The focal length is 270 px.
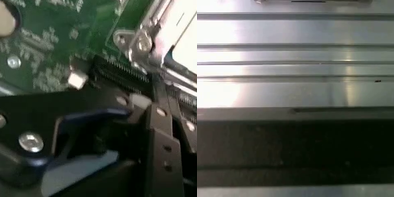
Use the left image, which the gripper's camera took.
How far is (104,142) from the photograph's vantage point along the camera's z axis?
108 millimetres

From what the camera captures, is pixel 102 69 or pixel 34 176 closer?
pixel 34 176

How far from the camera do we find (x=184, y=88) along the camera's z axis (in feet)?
0.537

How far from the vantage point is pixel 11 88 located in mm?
185

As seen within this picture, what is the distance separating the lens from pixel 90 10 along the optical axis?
15.3 cm

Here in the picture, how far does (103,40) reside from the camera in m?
0.160

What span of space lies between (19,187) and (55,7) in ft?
0.368

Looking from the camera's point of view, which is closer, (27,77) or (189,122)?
(189,122)

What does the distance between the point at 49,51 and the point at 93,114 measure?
84mm

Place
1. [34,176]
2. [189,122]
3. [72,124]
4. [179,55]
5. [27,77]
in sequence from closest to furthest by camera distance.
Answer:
[34,176]
[72,124]
[189,122]
[179,55]
[27,77]

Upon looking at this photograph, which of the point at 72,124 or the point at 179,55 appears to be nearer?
the point at 72,124

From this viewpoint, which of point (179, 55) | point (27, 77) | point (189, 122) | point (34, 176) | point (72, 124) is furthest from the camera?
point (27, 77)

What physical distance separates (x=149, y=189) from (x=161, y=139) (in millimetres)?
28

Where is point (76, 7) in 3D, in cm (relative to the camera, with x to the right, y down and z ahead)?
(-1.2, -5.1, 15.4)

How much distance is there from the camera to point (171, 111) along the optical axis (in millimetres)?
127

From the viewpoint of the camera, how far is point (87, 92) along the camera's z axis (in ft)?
0.353

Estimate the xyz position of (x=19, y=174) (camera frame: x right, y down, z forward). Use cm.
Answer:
(-2.0, 1.9, 7.0)

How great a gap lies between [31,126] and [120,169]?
0.098ft

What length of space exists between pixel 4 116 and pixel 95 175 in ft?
0.101

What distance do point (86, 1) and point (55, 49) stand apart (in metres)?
0.035

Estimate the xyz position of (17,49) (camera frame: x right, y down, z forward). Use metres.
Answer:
(-0.049, -0.030, 0.173)

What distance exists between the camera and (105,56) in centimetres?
16.5

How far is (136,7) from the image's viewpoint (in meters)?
0.148
